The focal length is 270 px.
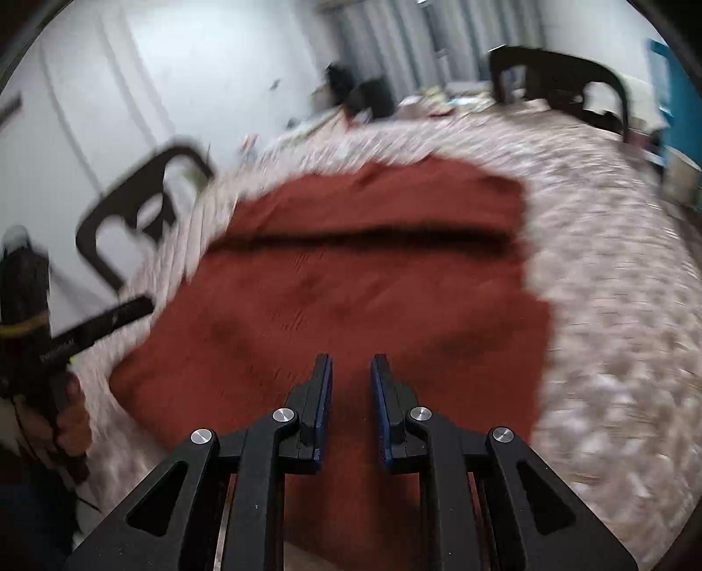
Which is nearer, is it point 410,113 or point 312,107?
point 410,113

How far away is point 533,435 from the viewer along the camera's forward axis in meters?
0.104

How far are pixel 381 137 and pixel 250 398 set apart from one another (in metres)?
0.491

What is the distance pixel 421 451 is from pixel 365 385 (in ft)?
0.234

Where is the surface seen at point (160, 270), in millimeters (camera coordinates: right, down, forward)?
(-319, -39, 374)

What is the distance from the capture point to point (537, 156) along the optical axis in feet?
0.903

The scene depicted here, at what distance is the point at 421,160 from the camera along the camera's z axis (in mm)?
320

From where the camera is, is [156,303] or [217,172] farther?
[217,172]

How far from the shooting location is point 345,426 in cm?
12.1

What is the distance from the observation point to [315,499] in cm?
9.8

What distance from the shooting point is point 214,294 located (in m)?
0.246

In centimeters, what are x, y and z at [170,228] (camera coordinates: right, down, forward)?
(-42.7, -15.7, 52.7)

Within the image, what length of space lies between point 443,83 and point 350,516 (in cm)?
443.5

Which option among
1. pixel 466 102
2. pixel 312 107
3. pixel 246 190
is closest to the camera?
pixel 246 190

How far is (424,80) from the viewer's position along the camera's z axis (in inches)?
115.21

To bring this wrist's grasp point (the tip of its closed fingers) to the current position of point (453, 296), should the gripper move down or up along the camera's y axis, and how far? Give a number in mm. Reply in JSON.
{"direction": "up", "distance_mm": 35}

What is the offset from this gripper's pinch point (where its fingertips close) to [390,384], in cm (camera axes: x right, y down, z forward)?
(1.4, -0.3, -3.2)

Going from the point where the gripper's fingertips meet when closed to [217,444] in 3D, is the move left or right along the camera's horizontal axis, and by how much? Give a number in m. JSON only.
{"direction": "left", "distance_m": 0.040}

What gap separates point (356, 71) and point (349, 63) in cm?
16.7

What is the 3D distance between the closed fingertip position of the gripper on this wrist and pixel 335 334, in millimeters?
47

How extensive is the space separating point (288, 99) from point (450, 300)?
10.067ft

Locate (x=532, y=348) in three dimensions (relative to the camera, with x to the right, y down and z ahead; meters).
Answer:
(0.106, 0.031, 0.128)

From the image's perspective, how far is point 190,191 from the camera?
1.496 meters

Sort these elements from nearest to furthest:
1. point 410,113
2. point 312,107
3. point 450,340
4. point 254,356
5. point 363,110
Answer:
point 450,340 < point 254,356 < point 410,113 < point 312,107 < point 363,110

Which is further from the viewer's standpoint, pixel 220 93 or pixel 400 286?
pixel 220 93

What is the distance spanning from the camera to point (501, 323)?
0.460 ft

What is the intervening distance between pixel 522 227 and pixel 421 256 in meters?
0.105
